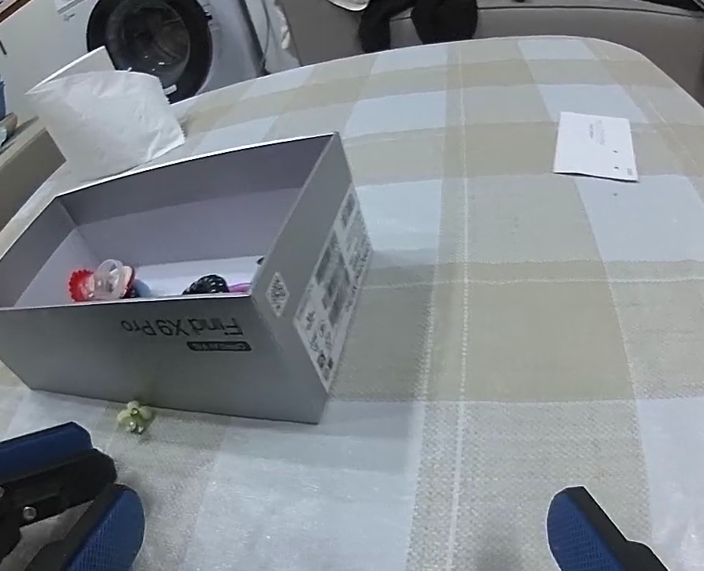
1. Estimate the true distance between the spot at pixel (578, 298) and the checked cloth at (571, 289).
Around 6 mm
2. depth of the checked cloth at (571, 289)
Around 187 mm
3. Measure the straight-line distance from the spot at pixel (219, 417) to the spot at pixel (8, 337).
Around 113 mm
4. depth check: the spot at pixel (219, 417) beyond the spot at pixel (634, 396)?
Yes
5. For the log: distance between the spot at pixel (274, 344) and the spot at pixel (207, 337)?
Around 23 mm
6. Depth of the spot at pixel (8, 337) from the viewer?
Around 184 mm
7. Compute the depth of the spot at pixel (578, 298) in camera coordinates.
Around 182 mm
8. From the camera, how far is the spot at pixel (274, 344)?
Around 139 mm
